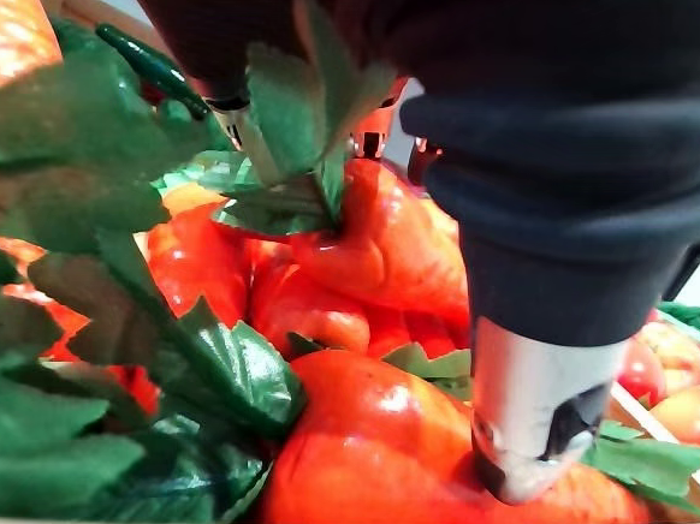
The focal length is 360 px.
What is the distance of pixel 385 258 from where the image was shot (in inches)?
4.11

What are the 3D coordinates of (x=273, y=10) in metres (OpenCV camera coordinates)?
(-0.013, -0.044, 0.066)

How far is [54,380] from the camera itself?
7.6 centimetres

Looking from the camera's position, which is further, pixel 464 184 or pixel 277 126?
pixel 277 126

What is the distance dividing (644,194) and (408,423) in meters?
0.059

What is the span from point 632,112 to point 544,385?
44 millimetres

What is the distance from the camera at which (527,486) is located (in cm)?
7.1

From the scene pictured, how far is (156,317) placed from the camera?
0.079m

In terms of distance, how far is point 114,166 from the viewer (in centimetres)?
6.1

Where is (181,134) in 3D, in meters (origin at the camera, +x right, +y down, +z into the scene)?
(-0.028, -0.021, 0.061)

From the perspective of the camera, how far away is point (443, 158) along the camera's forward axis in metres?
0.063

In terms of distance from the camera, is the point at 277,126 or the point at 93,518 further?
the point at 277,126

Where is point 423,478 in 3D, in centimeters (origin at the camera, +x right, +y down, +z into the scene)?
(1.5, 4.4, 7.2)

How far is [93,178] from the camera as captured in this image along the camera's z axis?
0.068m

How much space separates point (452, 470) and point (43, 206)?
9.5cm

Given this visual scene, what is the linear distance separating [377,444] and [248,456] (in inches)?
1.09

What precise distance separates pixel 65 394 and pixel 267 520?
0.050 meters

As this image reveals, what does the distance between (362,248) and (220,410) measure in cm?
5.5

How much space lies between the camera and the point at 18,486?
0.062 meters

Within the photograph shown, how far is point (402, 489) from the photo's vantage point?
7.1 cm
